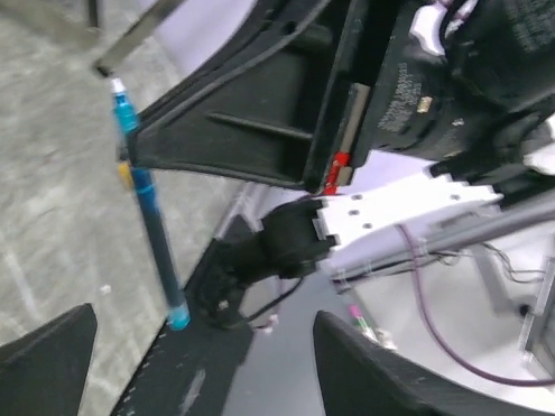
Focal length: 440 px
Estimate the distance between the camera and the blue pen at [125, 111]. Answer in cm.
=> roughly 16.3 cm
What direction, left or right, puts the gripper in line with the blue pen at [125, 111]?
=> left
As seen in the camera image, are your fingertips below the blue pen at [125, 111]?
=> yes
